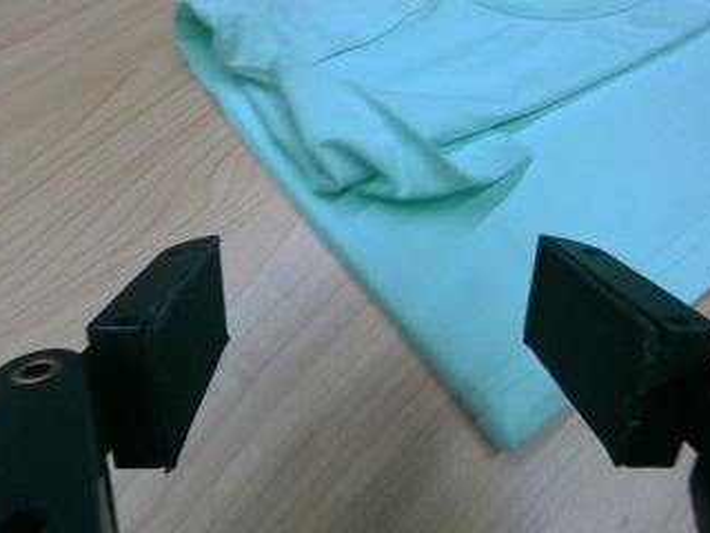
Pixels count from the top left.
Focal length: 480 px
(1) What's the distance from my viewpoint to the T-shirt near 447,187, in cm?
Solution: 16.7 cm.
(2) distance from the spot at 640,247 to the spot at 369,434, in cm?
Solution: 10.6 cm.
(3) How far is the spot at 577,134 beyond the spot at 464,285 as seen from the camera, in cm?
Solution: 3.1 cm.
(4) Give the depth of the spot at 325,252 relative to the camera. Answer in cm.
Solution: 15.7 cm.
